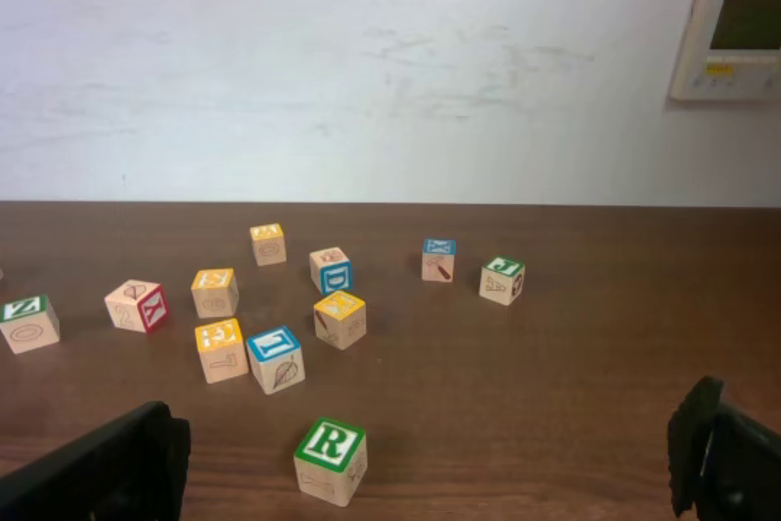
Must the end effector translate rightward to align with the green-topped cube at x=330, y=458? no
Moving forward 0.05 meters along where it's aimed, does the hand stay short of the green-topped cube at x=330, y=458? yes
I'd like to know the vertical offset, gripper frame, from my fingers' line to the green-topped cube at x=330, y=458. down: 0.129 meters
